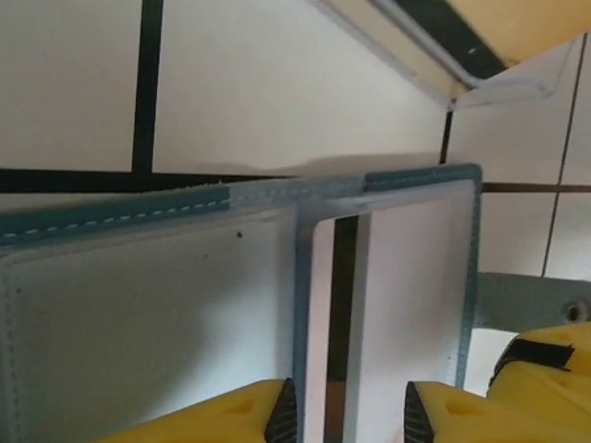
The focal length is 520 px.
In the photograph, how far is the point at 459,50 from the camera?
13.2 centimetres

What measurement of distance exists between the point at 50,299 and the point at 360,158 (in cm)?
8.3

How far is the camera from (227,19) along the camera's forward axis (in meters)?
0.10

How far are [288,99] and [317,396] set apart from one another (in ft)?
0.23

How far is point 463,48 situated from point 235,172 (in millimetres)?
69

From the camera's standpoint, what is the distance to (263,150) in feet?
0.38

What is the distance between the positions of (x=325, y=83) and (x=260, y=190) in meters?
0.03

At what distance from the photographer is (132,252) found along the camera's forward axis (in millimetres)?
88

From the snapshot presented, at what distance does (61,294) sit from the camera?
8.3 centimetres

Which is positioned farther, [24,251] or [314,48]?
[314,48]

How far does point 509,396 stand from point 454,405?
5.7 cm

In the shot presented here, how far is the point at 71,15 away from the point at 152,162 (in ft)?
0.09

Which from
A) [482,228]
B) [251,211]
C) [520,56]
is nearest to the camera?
[251,211]

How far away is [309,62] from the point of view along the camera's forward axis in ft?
0.39

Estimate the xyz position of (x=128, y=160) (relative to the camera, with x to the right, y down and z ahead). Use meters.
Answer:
(-0.030, -0.011, 0.097)

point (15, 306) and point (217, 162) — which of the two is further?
point (217, 162)

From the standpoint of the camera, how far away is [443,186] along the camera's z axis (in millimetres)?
153

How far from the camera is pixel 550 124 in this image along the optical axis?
21.2 cm

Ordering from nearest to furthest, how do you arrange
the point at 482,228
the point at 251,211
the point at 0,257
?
the point at 0,257, the point at 251,211, the point at 482,228

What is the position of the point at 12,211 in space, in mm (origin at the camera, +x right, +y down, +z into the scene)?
(-44, -2, 86)

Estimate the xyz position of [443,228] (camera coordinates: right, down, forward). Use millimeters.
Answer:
(45, 2, 154)

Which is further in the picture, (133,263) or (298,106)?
(298,106)

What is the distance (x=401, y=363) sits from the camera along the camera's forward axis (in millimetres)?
151
